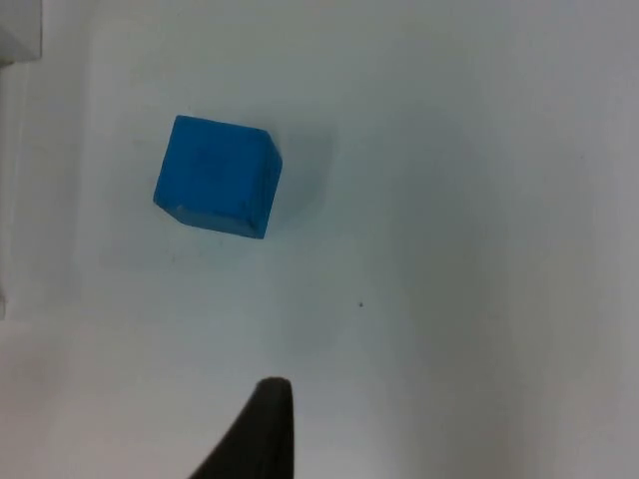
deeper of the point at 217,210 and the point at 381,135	point at 381,135
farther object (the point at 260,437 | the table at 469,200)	table at 469,200
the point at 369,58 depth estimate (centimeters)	37.0
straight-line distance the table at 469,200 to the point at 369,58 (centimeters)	10.6
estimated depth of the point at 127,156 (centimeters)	37.5
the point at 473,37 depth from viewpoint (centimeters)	36.5
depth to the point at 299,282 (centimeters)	34.8
